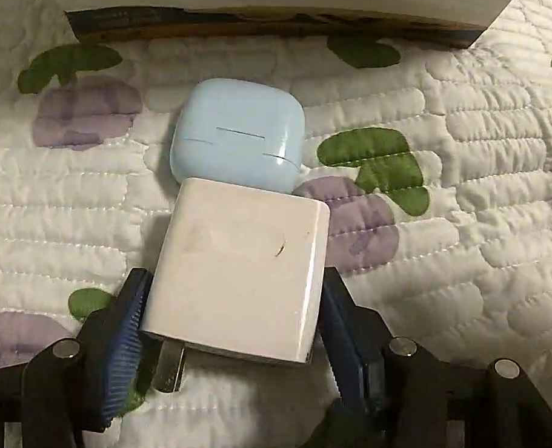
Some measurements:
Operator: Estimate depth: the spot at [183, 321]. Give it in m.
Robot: approximately 0.094 m
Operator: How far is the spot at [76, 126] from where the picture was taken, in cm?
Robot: approximately 13.4 cm
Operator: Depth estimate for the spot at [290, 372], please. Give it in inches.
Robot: approximately 4.4 in
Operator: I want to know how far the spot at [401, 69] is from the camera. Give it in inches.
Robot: approximately 5.9 in
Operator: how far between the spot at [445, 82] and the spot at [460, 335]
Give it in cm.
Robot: approximately 10.8 cm
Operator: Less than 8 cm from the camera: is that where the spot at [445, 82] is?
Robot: no
